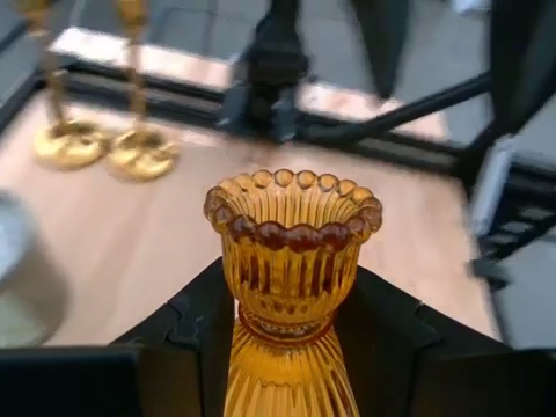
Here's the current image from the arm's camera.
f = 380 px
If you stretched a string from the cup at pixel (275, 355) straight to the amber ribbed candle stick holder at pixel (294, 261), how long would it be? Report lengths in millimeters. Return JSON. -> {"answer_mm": 30}
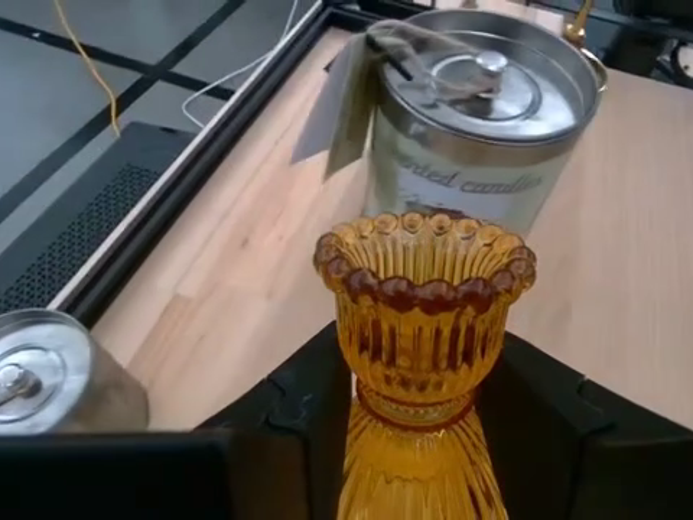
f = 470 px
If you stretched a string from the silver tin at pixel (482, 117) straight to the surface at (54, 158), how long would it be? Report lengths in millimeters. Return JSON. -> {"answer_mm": 1820}
